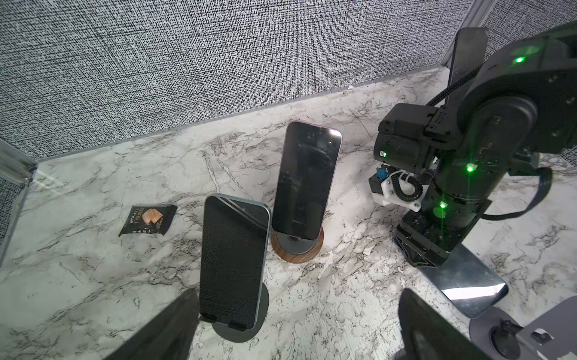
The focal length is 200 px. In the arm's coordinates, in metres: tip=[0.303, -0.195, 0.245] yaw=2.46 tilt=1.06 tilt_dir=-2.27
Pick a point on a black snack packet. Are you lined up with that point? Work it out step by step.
Black snack packet: pixel (149, 219)
Spot straight below the gripper: (288, 318)
Offset right in the picture ≈ -0.238 m
Offset up in the picture ≈ 0.131 m
Picture right, in the arm's axes = (cos(yaw), sin(yaw)) = (cos(2.46), sin(2.46)) = (-0.777, 0.630)
Picture up, in the arm's axes = (-sin(yaw), cos(yaw)) = (-0.630, -0.777)
Move = offset right × picture right + offset up × picture up = -0.238 × (-0.777, 0.630) + 0.131 × (-0.630, -0.777) = (0.102, -0.252) m
Target = tip + move = (0.303, -0.195) + (0.102, -0.252) = (0.405, -0.447) m
Distance to move = √(0.102² + (-0.252)²) = 0.272 m
Lined up (within 0.02 m)? 0.272 ≥ 0.02, so no
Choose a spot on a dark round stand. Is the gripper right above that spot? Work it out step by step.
Dark round stand: pixel (293, 249)
Spot straight below the gripper: (288, 318)
Offset right in the picture ≈ 0.006 m
Offset up in the picture ≈ 0.089 m
Picture right, in the arm's axes = (cos(yaw), sin(yaw)) = (cos(2.46), sin(2.46)) = (-0.777, 0.630)
Picture up, in the arm's axes = (-sin(yaw), cos(yaw)) = (-0.630, -0.777)
Move = offset right × picture right + offset up × picture up = 0.006 × (-0.777, 0.630) + 0.089 × (-0.630, -0.777) = (-0.061, -0.065) m
Target = tip + move = (0.303, -0.195) + (-0.061, -0.065) = (0.242, -0.260) m
Distance to move = √((-0.061)² + (-0.065)²) = 0.089 m
Lined up (within 0.02 m)? 0.089 ≥ 0.02, so no
